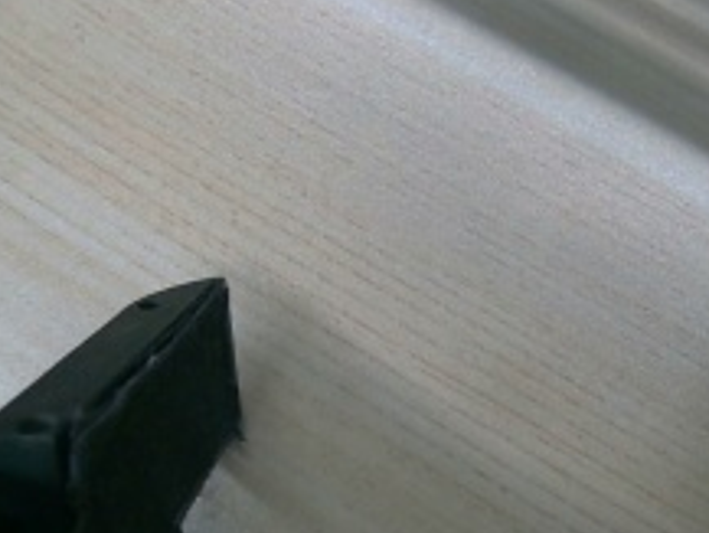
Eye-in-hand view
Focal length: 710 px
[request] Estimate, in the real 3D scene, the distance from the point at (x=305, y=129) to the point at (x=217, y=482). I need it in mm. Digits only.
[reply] 53
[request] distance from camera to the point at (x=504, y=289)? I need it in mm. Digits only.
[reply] 102
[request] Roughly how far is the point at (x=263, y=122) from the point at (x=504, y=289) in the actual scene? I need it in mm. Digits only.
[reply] 45
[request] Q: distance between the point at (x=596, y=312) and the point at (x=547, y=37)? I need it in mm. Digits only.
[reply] 44
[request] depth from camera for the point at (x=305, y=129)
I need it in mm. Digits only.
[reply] 111
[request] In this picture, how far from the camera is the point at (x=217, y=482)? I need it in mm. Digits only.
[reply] 103
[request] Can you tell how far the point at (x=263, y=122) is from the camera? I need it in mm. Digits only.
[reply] 113
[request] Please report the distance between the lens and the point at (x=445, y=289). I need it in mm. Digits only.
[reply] 103
